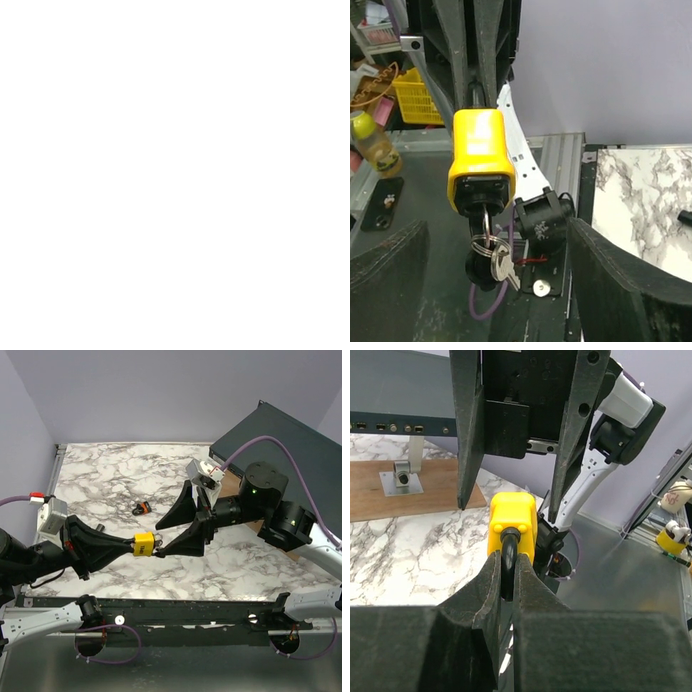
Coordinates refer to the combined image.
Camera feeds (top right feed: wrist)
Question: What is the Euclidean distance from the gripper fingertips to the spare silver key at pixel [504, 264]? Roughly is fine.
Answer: 3 cm in a straight line.

